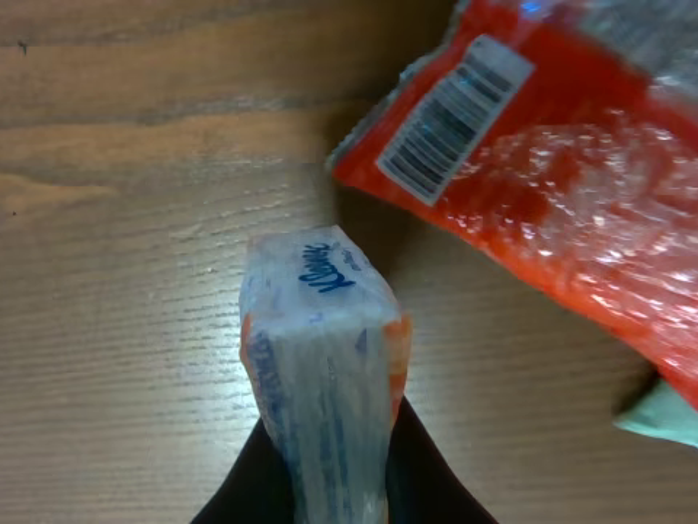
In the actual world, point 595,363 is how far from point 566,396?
1.6 centimetres
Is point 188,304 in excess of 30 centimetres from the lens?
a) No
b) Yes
a) No
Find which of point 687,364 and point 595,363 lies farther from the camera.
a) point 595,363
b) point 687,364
a) point 595,363
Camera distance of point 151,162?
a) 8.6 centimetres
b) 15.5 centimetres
b) 15.5 centimetres
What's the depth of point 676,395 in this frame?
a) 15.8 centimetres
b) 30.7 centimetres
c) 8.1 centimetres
a) 15.8 centimetres
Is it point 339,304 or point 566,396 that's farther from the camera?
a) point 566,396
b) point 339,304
a) point 566,396
